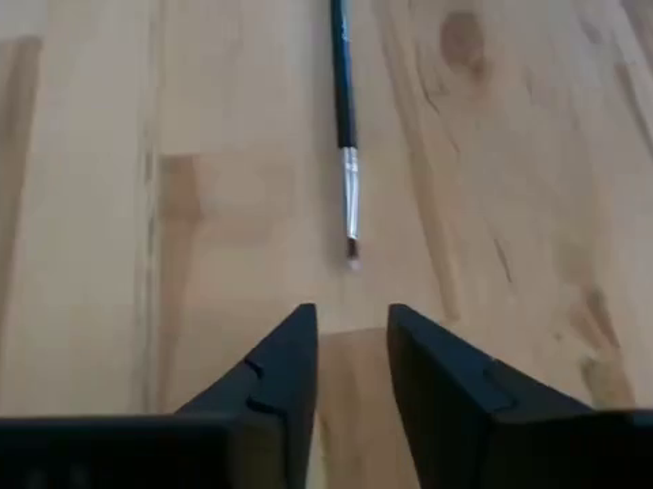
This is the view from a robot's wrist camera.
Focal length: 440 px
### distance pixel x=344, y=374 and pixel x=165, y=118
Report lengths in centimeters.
distance from pixel x=344, y=374 to pixel x=165, y=118 is roughly 10.2cm

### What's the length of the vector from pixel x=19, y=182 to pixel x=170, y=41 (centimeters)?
Going straight from pixel x=19, y=182 to pixel x=170, y=41 covers 7.2cm.

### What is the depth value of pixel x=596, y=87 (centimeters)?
The picture puts pixel x=596, y=87 at a depth of 15.8cm.

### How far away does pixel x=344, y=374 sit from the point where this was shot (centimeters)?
From the lens, pixel x=344, y=374 is about 12.2cm away.

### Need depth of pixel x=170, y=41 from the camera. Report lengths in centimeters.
Pixel x=170, y=41 is at a depth of 16.0cm.

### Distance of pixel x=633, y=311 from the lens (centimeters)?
The z-distance from the camera to pixel x=633, y=311 is 13.0cm.

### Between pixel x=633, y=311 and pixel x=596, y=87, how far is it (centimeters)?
The distance from pixel x=596, y=87 to pixel x=633, y=311 is 8.1cm.

